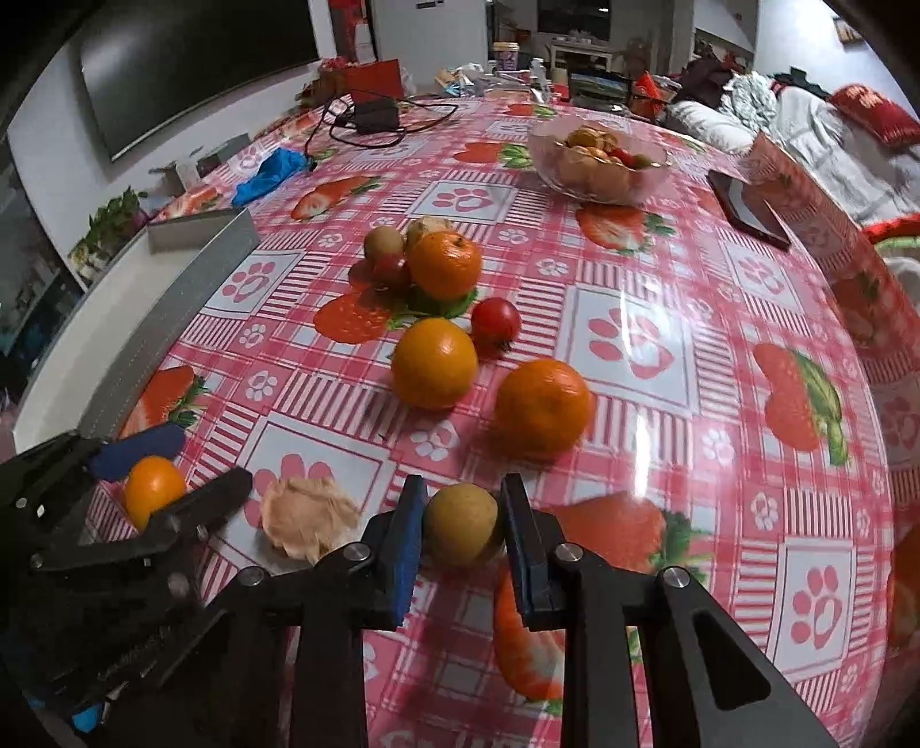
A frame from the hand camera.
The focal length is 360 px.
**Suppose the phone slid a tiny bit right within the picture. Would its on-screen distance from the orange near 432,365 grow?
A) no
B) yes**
B

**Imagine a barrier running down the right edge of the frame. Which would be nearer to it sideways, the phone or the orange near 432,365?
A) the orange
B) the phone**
B

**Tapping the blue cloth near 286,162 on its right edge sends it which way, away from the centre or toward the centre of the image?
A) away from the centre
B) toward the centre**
A

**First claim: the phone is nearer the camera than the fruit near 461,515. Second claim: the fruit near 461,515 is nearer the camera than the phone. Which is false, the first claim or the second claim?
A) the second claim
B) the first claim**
B

